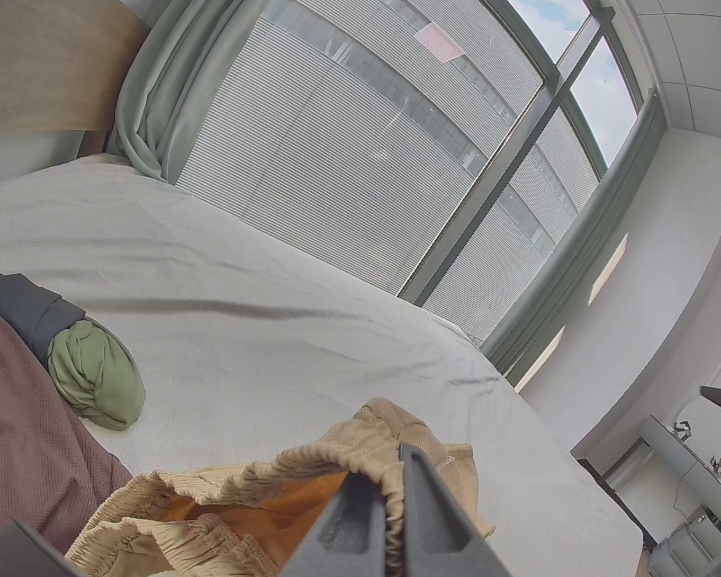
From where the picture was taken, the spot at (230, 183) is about 1095 millimeters away.
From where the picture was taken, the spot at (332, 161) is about 1187 millimeters away.
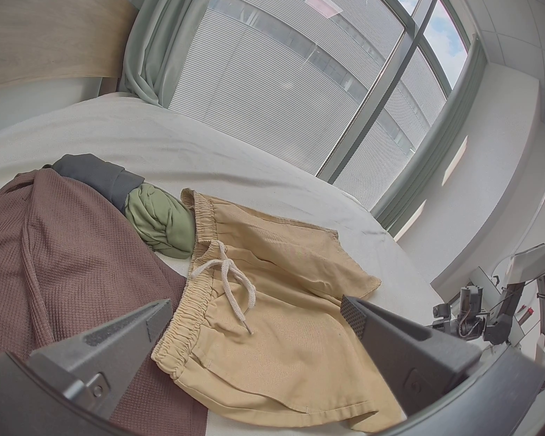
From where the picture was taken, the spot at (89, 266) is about 114 millimeters away.
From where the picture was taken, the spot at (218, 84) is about 922 millimeters away.
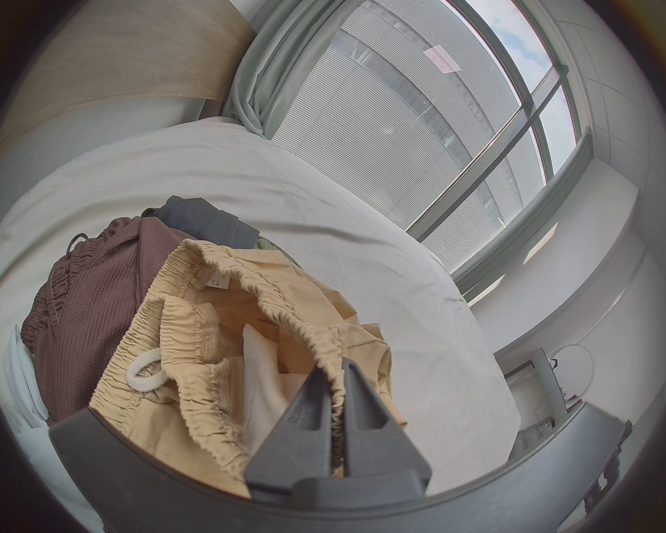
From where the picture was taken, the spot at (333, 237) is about 481 millimeters away.
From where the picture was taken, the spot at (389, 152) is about 1044 millimeters away.
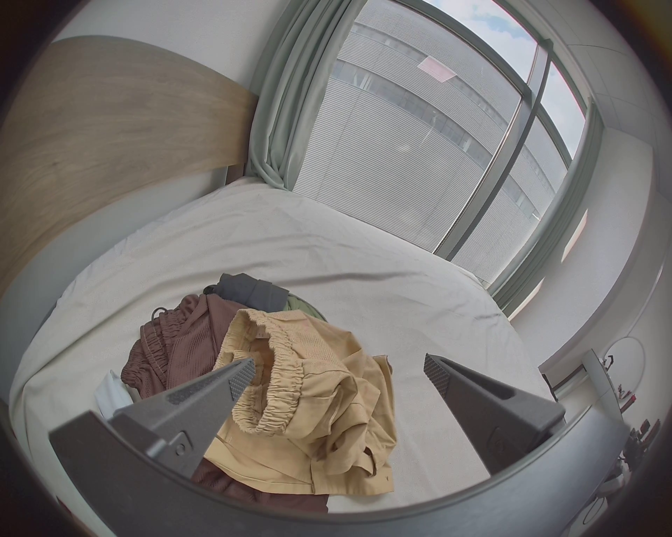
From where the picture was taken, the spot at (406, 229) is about 1343 millimeters away.
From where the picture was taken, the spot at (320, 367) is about 167 millimeters away.
